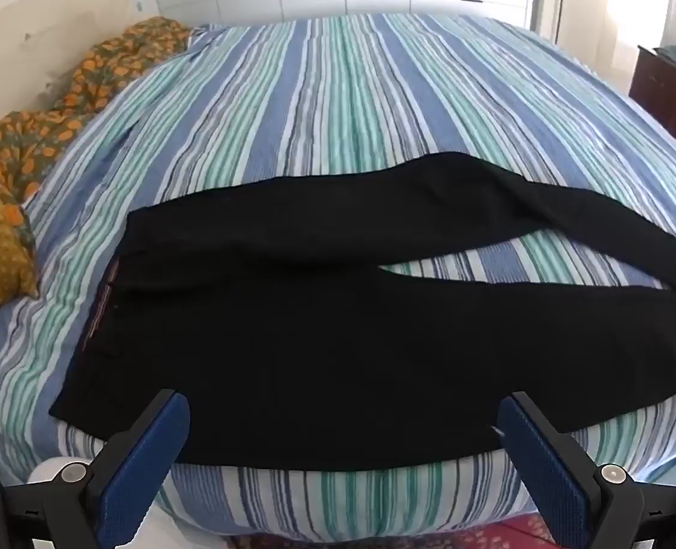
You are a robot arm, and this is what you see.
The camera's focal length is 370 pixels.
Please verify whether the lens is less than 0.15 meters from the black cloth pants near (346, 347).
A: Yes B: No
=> B
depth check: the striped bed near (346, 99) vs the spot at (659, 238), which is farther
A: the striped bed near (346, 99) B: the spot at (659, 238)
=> A
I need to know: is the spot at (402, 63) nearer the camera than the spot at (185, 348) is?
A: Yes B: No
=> B
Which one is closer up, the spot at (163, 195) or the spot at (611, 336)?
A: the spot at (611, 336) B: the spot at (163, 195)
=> A
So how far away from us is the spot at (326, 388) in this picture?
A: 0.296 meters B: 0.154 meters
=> A
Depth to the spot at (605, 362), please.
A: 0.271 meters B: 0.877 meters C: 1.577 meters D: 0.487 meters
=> A
